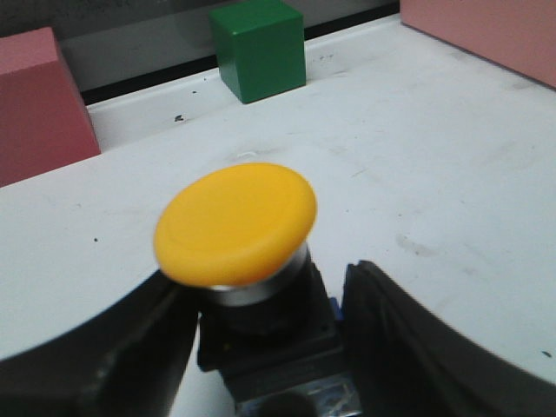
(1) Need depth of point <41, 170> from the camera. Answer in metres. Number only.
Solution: 0.25
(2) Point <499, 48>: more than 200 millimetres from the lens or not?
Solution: Yes
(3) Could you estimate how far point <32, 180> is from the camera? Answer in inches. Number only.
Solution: 10
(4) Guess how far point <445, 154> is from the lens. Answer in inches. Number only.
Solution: 9
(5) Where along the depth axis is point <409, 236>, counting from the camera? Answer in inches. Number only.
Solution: 7
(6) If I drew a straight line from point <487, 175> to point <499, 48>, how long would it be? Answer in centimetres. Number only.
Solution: 12
